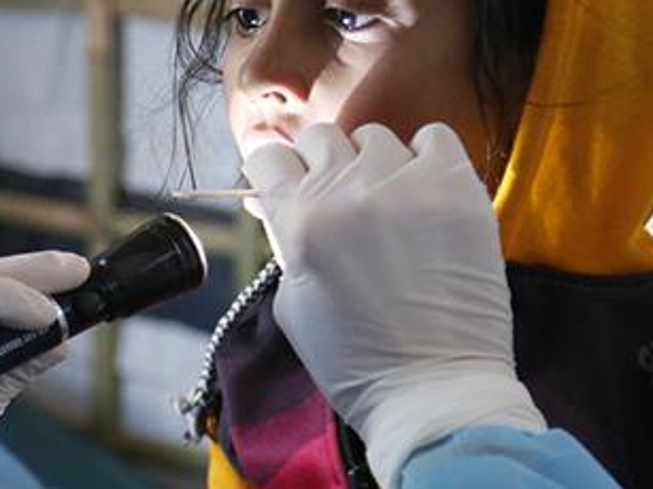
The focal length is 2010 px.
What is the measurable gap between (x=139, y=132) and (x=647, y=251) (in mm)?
1830

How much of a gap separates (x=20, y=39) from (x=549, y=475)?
240 centimetres

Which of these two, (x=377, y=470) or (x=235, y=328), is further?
(x=235, y=328)

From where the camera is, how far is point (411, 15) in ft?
4.25

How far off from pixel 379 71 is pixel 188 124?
39 cm

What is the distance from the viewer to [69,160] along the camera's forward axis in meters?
3.27

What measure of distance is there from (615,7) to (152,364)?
201 centimetres

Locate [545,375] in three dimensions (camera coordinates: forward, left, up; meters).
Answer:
(1.29, -0.14, -0.08)

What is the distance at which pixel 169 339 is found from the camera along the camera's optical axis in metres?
3.17

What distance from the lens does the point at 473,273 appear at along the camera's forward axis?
115cm

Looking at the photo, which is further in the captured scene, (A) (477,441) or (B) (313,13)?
(B) (313,13)

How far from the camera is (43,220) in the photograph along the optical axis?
130 inches

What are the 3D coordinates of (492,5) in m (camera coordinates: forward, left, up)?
(1.32, -0.11, 0.16)

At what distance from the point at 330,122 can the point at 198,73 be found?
14.0 inches

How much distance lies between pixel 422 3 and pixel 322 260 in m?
0.24

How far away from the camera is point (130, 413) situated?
10.8 feet

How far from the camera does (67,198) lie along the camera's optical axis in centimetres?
330

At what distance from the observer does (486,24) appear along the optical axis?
4.33 feet

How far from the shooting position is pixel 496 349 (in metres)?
1.15

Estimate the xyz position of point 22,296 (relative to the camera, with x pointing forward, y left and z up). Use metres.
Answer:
(1.26, 0.19, -0.03)

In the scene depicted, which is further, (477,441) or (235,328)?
(235,328)
